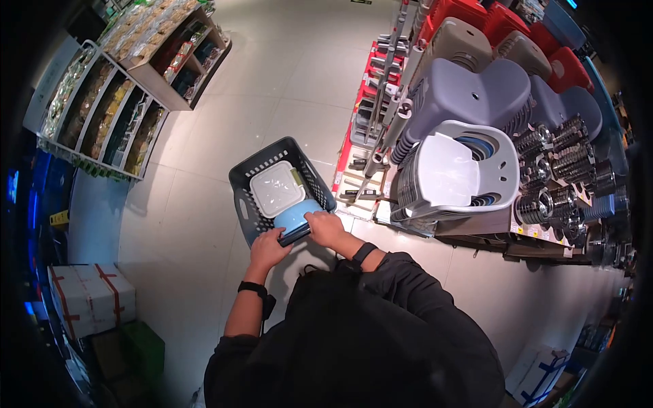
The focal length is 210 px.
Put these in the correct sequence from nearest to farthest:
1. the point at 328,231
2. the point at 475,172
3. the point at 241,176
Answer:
the point at 328,231
the point at 475,172
the point at 241,176

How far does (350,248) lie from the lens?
464mm

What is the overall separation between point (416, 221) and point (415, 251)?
8.99 inches

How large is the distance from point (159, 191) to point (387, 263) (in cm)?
184.8

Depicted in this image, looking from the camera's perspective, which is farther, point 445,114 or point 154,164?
point 154,164

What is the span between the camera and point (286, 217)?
104.5 cm

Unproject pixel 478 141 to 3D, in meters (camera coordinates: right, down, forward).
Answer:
(0.610, -0.239, 0.653)

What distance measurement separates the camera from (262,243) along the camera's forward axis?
1.694ft

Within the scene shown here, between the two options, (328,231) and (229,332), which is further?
(328,231)

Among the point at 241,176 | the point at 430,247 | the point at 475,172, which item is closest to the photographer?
the point at 475,172

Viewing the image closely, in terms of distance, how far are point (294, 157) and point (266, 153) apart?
0.537 feet

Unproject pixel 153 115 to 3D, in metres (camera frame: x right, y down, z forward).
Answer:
(-1.575, -0.774, 1.273)

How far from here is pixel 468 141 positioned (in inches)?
27.25

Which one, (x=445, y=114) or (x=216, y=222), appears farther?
(x=216, y=222)

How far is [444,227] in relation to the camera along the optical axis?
1.15 meters

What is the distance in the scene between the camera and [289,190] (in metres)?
1.06

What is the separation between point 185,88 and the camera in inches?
51.11

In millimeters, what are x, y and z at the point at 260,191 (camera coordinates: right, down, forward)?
(-356, -52, 1077)

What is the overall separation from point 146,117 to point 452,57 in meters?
2.29

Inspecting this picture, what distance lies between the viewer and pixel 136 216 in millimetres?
1356

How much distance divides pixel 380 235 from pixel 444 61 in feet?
3.61

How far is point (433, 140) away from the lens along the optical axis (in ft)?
2.33

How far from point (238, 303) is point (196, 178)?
139.2 cm
